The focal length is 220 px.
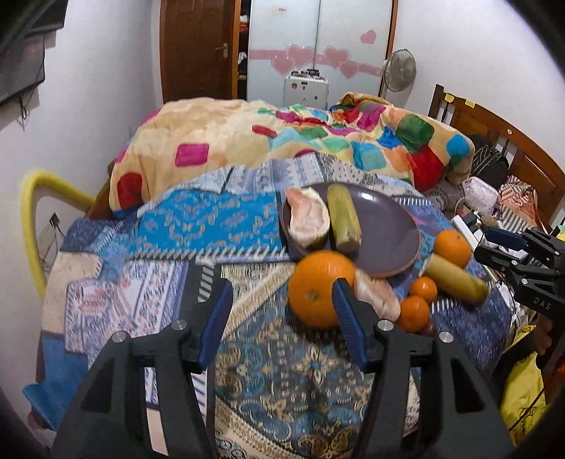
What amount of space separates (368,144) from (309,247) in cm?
56.1

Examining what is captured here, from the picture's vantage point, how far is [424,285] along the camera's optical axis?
0.630ft

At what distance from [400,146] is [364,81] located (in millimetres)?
1664

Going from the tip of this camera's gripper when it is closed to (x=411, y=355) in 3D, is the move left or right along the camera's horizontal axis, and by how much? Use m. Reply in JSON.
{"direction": "right", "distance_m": 0.046}

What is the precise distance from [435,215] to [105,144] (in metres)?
1.92

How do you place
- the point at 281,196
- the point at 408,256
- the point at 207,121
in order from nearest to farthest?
the point at 408,256 → the point at 281,196 → the point at 207,121

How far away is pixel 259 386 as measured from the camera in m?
0.14

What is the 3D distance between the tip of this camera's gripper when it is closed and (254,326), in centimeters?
8.5

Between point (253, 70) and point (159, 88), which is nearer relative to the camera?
point (253, 70)

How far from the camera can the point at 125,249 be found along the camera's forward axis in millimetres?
396

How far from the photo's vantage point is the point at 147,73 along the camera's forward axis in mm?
1596

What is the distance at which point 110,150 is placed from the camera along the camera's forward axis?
4.027 ft

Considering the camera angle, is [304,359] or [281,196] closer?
[304,359]

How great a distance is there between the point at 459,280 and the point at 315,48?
7.029ft

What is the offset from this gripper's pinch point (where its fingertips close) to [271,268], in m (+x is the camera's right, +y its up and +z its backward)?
(-0.013, -0.010, -0.109)

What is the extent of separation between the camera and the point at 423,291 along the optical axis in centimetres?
18.8

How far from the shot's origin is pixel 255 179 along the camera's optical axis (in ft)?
1.56

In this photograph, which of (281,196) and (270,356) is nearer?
(270,356)

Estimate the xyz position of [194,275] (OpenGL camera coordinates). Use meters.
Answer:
(-0.100, -0.053, -0.225)

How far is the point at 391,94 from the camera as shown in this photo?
160.4 cm

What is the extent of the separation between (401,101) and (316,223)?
2096 millimetres

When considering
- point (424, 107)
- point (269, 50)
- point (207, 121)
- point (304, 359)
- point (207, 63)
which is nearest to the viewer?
point (304, 359)

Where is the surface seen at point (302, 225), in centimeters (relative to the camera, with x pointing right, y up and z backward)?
(2.2, 0.3, -24.9)

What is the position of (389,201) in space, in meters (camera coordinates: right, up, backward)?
(0.171, 0.042, -0.319)

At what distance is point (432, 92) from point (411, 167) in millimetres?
1358

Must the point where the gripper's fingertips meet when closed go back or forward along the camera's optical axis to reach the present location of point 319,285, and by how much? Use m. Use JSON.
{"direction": "forward", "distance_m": 0.034}

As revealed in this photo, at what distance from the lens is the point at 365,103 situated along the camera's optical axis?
88.5cm
